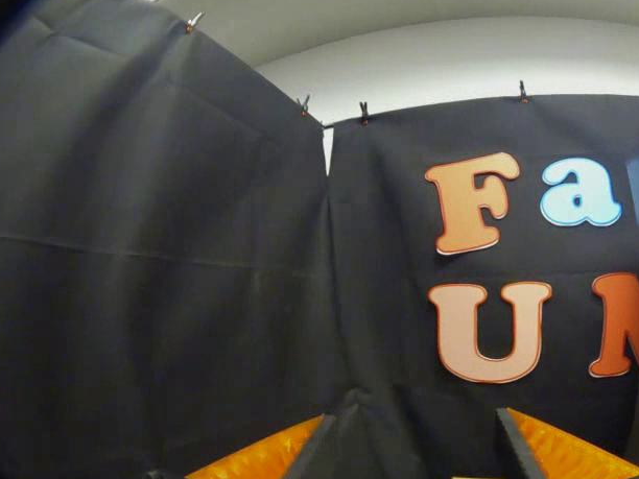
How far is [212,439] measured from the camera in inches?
19.57

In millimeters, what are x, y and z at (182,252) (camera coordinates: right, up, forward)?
(-250, -20, 567)

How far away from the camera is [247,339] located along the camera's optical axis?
2.153 feet

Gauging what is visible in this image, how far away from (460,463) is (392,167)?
1.074 metres

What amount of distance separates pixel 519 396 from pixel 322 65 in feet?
6.776

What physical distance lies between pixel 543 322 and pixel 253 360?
0.702 metres

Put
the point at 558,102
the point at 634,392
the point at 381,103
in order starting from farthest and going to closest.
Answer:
the point at 381,103 → the point at 558,102 → the point at 634,392

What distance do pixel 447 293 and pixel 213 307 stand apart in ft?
1.962

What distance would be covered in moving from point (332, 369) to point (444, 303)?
0.379m

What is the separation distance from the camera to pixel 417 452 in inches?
32.10

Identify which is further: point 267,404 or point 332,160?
point 332,160

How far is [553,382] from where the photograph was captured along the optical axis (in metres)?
0.614

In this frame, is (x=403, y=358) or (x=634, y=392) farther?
(x=403, y=358)

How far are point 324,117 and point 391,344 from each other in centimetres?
93.6

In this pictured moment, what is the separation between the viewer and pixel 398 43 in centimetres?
153.0

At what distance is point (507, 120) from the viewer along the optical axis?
861mm

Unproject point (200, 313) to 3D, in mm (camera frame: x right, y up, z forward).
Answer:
(-224, -145, 577)

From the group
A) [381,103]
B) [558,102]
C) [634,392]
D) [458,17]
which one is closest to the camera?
[634,392]

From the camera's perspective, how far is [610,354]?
0.533m

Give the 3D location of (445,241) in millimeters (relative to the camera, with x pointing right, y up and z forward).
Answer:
(348, -4, 881)

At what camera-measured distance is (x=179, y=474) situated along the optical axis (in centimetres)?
40.6

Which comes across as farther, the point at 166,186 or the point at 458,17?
the point at 458,17

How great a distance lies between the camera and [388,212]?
100.8 cm
